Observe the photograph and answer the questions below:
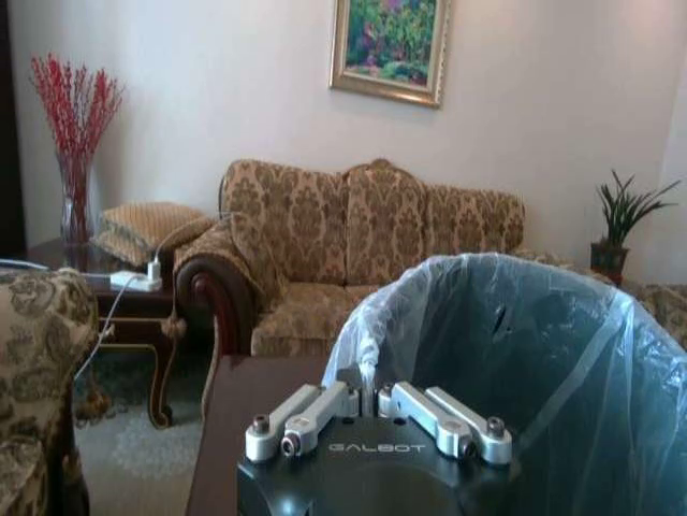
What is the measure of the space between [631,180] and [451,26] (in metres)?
1.874

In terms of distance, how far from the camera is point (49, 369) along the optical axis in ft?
2.918

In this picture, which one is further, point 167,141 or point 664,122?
point 664,122

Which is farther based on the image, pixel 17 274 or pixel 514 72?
pixel 514 72

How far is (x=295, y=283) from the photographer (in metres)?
2.082

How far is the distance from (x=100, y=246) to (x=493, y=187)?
266.9 cm

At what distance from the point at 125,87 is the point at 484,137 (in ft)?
8.134

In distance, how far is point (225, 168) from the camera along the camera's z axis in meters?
2.289

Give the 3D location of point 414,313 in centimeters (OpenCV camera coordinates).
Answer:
(4.8, 3.0, 24.6)

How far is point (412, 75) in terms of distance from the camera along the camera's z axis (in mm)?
2501

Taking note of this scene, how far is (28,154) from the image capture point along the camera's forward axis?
6.694 ft

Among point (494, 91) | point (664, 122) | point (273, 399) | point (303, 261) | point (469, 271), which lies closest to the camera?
point (469, 271)

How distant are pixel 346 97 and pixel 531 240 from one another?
5.789 ft

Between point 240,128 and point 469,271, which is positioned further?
point 240,128

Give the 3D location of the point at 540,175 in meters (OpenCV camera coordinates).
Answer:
(1.581, -0.496, 2.826)

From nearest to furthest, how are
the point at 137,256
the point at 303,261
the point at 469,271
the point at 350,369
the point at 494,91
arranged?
the point at 350,369
the point at 469,271
the point at 137,256
the point at 303,261
the point at 494,91

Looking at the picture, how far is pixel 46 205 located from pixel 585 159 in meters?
3.911

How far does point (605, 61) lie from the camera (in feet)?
9.242

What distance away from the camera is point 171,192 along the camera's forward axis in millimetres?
2241

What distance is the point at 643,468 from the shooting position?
23.8 centimetres

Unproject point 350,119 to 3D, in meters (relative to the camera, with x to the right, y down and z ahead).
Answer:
(0.027, -0.724, 2.456)

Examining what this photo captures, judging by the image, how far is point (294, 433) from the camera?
0.431 feet

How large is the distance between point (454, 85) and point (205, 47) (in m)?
1.734
